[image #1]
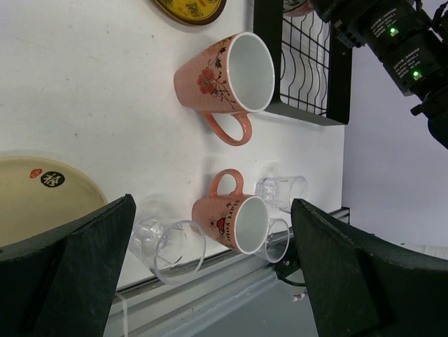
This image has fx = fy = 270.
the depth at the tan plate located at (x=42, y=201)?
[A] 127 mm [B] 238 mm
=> B
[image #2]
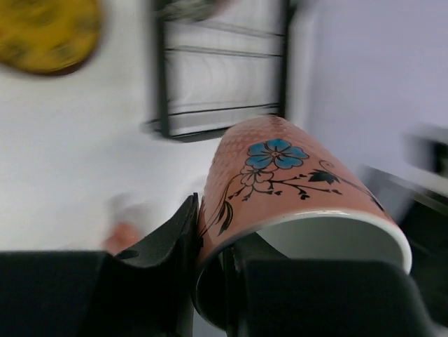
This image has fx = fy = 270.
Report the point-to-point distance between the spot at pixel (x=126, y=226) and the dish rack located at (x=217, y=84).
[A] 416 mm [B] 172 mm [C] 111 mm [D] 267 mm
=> D
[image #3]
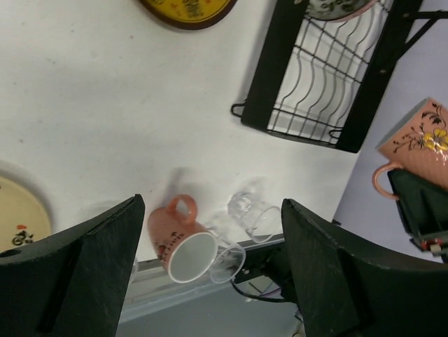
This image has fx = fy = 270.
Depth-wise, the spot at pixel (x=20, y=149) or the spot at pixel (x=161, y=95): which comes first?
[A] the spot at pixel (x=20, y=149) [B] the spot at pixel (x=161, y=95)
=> A
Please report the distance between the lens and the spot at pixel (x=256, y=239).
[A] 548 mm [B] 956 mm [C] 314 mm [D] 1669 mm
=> A
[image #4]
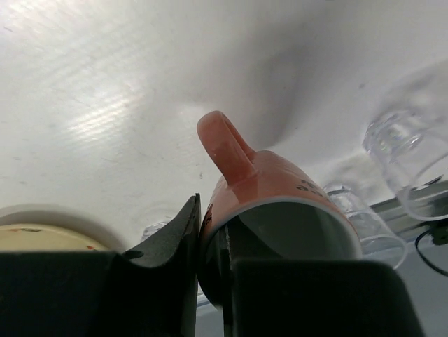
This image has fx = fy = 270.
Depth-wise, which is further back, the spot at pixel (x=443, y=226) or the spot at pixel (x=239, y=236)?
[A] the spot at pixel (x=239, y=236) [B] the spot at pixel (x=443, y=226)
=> B
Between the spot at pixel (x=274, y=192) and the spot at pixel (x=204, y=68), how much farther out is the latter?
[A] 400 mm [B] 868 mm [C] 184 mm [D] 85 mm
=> D
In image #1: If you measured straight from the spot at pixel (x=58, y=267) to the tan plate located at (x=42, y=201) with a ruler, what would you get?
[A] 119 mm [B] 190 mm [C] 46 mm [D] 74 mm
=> B
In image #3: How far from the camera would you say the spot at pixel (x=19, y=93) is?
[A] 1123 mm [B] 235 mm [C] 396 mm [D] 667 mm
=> B
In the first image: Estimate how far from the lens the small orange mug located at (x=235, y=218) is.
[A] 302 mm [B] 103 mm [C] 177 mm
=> A
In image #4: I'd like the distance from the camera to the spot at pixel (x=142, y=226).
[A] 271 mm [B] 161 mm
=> A
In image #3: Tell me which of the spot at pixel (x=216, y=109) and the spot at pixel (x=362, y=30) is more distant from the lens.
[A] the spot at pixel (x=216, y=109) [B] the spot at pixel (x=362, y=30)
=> B
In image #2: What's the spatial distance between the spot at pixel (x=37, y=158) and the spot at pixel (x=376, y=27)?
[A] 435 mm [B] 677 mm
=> B
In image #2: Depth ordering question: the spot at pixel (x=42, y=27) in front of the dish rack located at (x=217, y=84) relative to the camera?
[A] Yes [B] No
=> A
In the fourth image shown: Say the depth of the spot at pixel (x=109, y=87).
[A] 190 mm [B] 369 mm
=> A
